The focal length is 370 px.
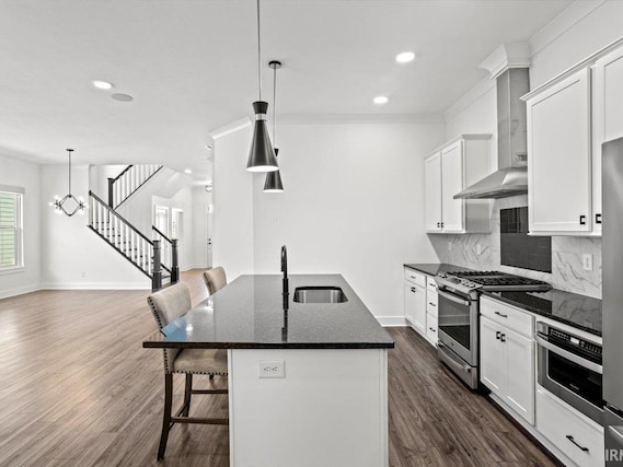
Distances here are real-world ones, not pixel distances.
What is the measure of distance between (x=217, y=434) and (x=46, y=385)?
6.23ft

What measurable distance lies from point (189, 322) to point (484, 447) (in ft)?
6.44

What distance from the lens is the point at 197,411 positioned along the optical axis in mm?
2807

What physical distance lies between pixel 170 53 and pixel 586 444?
3.92m

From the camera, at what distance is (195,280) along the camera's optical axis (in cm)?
1000

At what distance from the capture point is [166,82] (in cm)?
383

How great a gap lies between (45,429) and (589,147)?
3.90m

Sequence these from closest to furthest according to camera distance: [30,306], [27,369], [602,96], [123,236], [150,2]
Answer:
1. [602,96]
2. [150,2]
3. [27,369]
4. [30,306]
5. [123,236]

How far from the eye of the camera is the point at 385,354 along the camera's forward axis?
165 cm

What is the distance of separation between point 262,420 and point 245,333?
0.39 meters

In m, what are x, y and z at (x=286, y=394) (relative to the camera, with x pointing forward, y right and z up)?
(1.65, -0.11, -0.71)

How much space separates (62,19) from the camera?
8.66ft

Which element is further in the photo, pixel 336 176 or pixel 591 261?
pixel 336 176

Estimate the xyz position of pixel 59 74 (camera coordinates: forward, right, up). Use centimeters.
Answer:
(357, -247, 155)

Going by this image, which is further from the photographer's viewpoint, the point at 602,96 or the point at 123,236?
the point at 123,236

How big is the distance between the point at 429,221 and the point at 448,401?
250cm

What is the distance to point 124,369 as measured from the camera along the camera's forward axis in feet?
11.9

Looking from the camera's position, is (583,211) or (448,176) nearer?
(583,211)

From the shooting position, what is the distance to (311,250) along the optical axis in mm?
5081

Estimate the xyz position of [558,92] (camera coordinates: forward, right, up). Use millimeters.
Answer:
(2357, 1532, 876)

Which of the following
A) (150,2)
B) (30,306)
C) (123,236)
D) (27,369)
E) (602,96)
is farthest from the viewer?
(123,236)

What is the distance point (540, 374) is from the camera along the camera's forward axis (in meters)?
2.26

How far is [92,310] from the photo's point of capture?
247 inches
